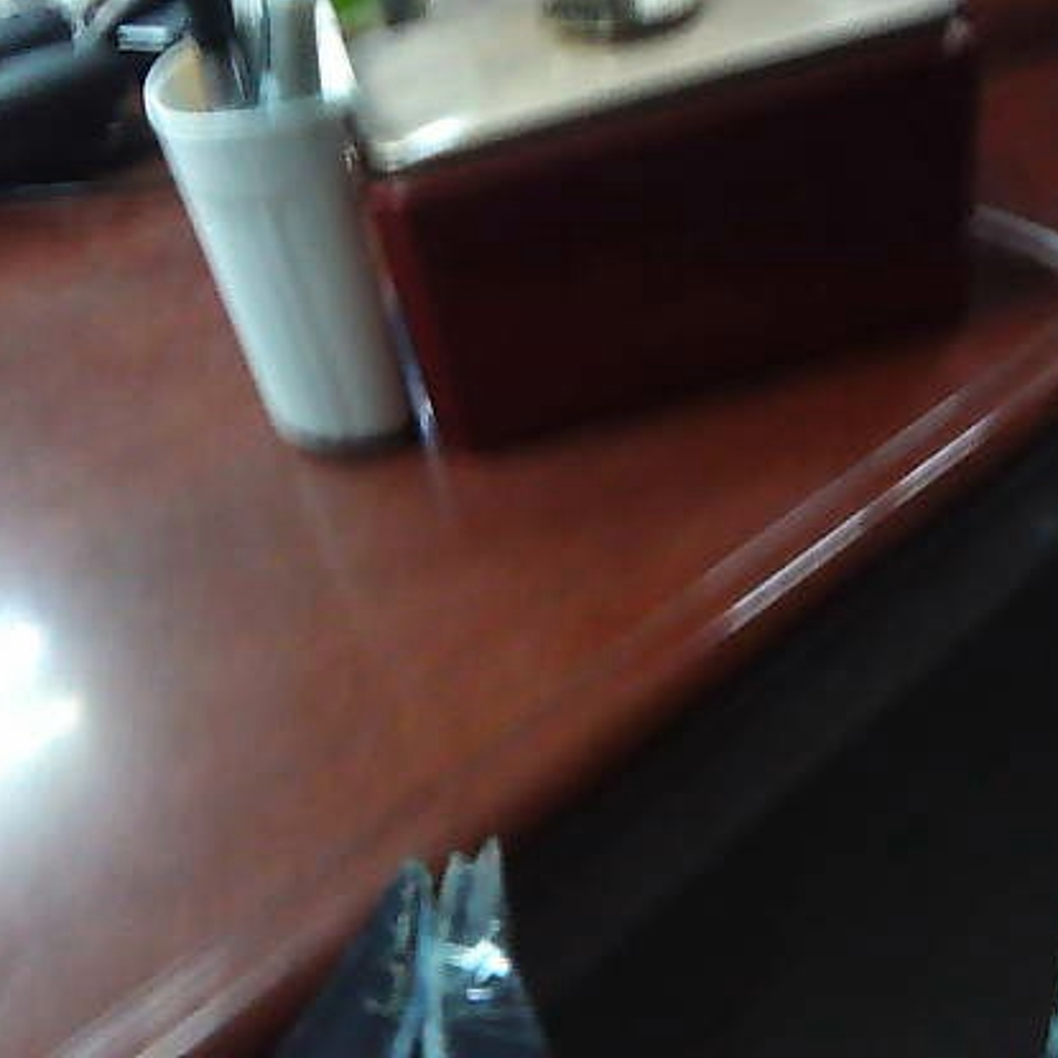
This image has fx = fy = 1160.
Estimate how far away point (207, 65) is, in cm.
30.4
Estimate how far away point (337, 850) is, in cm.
22.5
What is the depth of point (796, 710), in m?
0.268
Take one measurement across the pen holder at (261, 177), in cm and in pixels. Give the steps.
True size: about 9.6 cm
Edge pixels: (244, 107), (377, 438)
Size in pixels = sqrt((377 - 244)^2 + (438 - 107)^2) = 357 px
